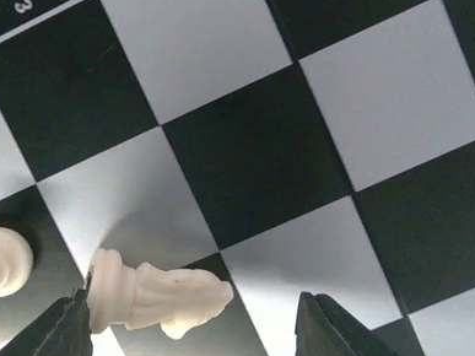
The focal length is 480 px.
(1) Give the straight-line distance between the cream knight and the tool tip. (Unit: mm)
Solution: That's about 12 mm.
